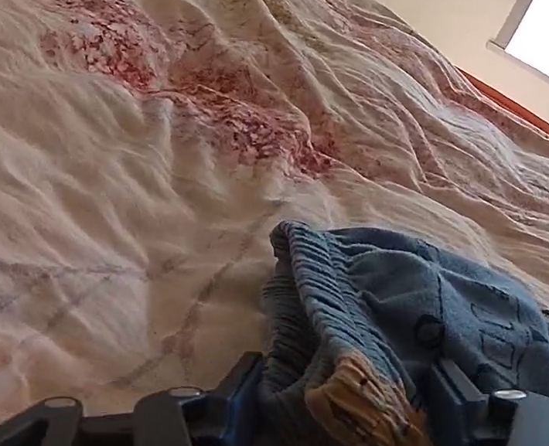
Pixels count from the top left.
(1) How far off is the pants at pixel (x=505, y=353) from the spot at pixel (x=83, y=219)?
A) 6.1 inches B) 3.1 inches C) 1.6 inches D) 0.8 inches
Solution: A
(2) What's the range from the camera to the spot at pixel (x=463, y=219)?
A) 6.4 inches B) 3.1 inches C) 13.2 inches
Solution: C
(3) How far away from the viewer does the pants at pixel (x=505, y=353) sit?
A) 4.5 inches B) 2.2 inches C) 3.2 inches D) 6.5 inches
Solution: D
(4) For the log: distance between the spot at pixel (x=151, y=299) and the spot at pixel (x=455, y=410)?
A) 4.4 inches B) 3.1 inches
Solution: A
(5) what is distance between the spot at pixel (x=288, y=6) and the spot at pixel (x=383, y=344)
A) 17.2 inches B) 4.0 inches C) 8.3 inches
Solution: A
